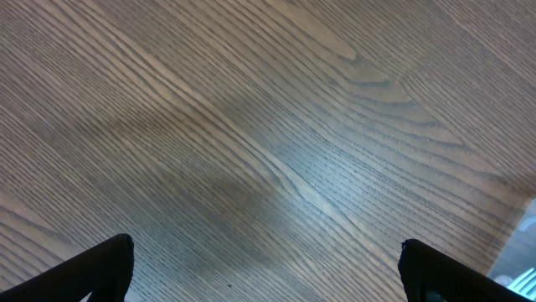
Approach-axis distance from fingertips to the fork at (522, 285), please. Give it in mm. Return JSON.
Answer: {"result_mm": 101}
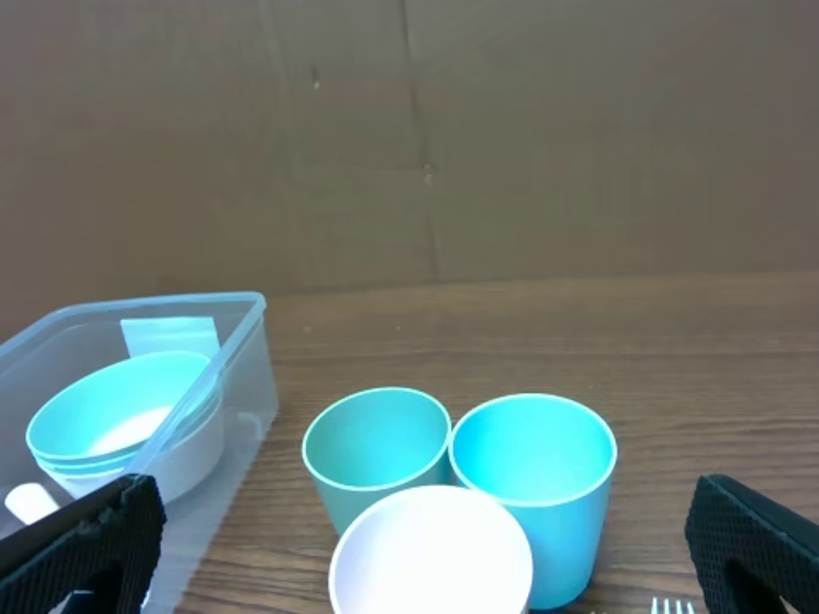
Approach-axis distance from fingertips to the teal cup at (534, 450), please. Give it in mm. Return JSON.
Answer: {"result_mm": 165}
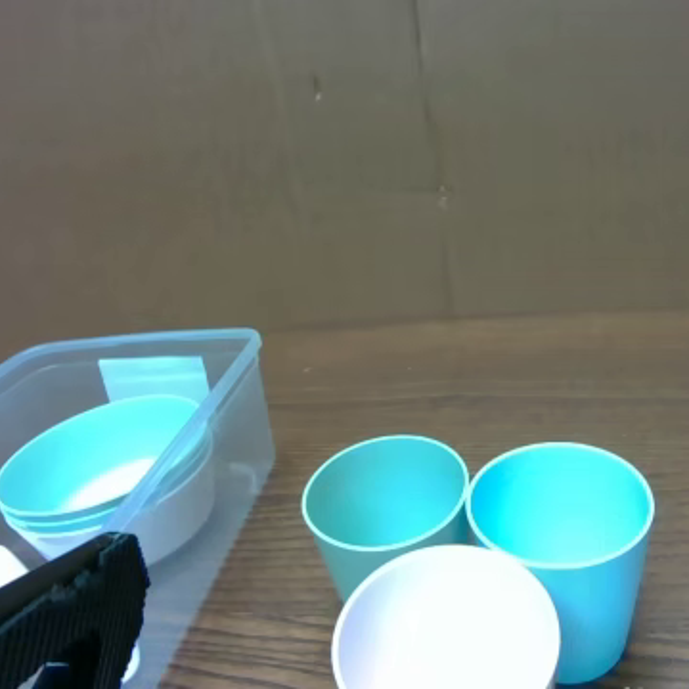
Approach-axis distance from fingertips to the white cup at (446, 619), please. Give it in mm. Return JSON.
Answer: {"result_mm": 90}
